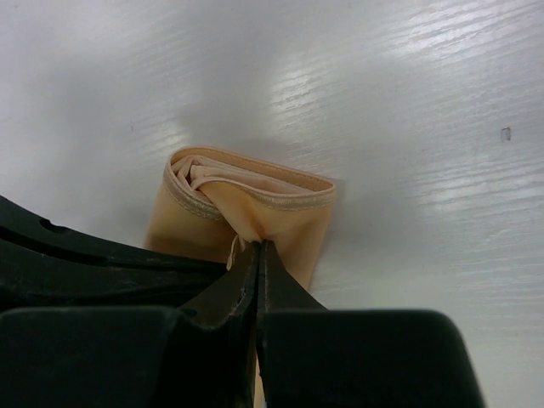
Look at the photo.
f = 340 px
The spot at pixel (13, 95) is how far from the camera? [inches]
approx. 7.4 inches
The spot at pixel (243, 389) is how far from the camera? [inches]
approx. 2.7 inches
The spot at pixel (495, 273) is how far from the camera? [inches]
approx. 5.5 inches
